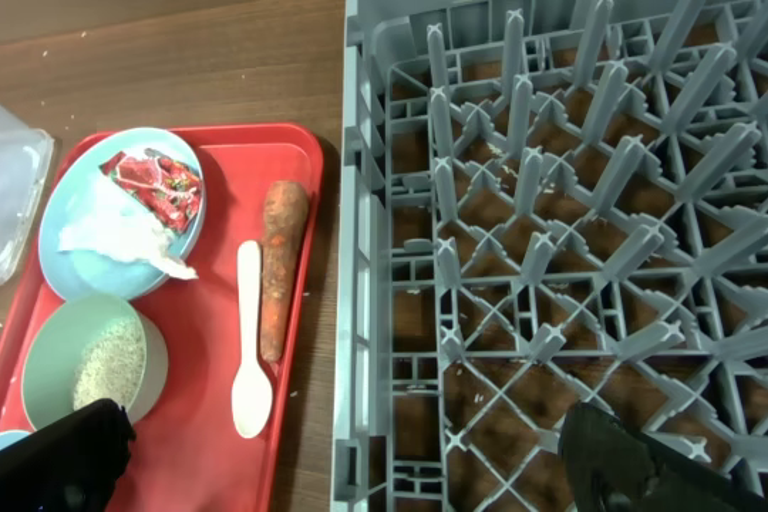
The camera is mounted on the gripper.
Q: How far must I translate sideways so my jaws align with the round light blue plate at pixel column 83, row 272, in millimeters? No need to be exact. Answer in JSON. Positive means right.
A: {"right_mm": -253}
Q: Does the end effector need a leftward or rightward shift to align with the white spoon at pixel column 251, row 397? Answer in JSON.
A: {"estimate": "left"}
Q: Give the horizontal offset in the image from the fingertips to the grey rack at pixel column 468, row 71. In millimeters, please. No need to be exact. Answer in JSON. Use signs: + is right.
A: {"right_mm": 105}
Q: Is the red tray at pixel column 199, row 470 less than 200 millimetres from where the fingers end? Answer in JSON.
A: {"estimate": false}
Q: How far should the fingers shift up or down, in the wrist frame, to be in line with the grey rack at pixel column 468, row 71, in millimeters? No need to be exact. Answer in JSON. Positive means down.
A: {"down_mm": -50}
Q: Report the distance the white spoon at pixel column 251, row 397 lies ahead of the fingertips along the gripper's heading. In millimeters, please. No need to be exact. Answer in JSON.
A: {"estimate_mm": 202}
